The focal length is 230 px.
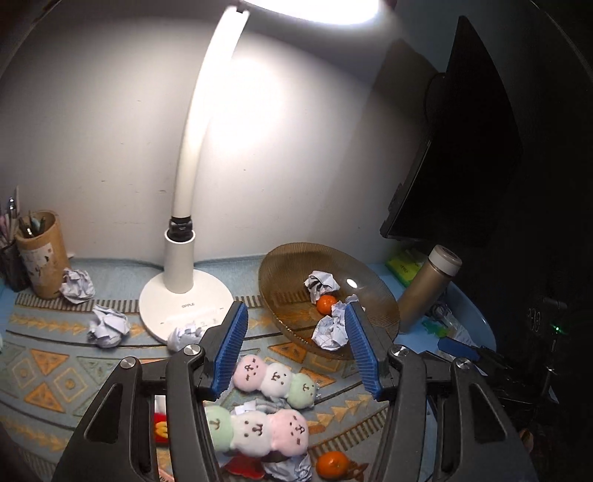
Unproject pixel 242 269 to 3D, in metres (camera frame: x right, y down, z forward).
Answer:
(-0.104, 0.044, 0.446)

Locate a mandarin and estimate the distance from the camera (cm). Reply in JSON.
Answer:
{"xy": [325, 304], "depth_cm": 41.0}

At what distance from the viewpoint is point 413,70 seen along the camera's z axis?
31.8cm

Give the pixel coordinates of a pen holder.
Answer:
(40, 256)

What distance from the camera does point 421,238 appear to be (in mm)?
460

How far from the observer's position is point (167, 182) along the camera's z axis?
30.2cm

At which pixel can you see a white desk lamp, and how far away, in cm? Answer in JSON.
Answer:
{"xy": [185, 297], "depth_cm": 33.0}

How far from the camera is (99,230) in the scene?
0.283 meters

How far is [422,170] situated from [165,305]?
48.9 centimetres

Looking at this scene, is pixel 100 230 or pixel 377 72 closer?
pixel 100 230

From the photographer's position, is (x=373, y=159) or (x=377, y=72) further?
(x=373, y=159)

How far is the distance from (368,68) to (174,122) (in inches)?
13.30

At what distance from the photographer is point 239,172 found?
0.344 meters

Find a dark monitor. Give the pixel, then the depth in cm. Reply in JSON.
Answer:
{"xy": [466, 148], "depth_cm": 33.3}

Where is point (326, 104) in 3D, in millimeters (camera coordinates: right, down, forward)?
(54, -239, 324)

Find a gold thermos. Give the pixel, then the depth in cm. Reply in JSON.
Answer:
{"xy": [426, 286], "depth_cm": 38.2}

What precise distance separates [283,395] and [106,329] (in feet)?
0.808

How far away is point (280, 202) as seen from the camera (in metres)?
0.411

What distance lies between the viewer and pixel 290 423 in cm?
17.0

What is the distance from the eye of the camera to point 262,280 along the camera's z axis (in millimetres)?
367

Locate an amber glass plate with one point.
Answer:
(374, 293)

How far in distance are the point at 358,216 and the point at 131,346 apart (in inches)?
20.25

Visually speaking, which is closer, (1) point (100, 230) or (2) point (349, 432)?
(2) point (349, 432)
